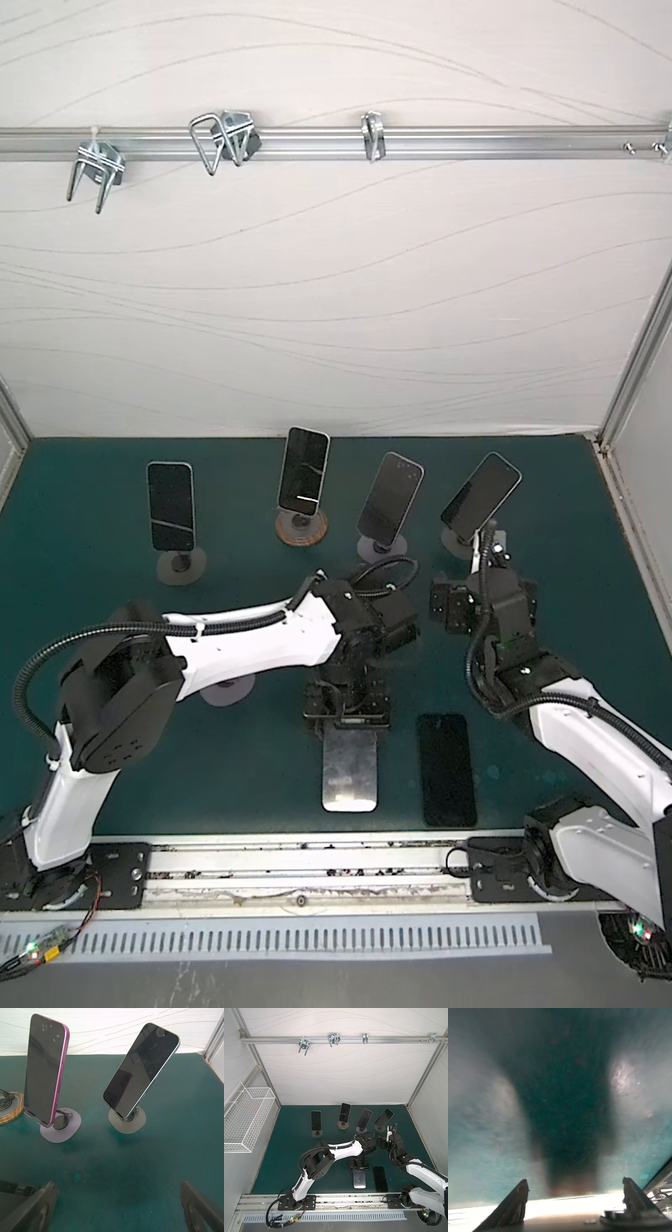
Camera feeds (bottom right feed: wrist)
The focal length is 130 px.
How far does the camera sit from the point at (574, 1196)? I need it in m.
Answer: About 0.166 m.
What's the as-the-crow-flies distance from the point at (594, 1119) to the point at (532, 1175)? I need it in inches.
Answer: About 3.3 in.
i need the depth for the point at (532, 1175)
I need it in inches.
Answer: About 4.9 in.
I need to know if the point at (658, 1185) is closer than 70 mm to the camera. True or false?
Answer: False.
